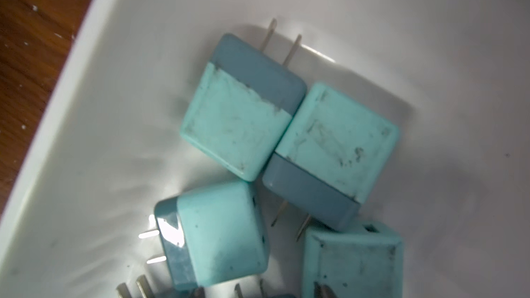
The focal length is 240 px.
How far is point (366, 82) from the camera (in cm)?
11.3
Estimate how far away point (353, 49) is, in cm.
11.0
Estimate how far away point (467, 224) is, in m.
0.117
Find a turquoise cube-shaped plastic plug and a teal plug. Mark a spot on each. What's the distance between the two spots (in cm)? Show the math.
Turquoise cube-shaped plastic plug: pixel (355, 259), depth: about 9.3 cm
Teal plug: pixel (209, 230), depth: about 9.9 cm
Offset in the image plane: about 5.8 cm
Depth offset = 9.9 - 9.3 = 0.6 cm
Total distance = sqrt(offset in the image plane^2 + depth offset^2) = sqrt(5.8^2 + 0.6^2) = 5.8 cm
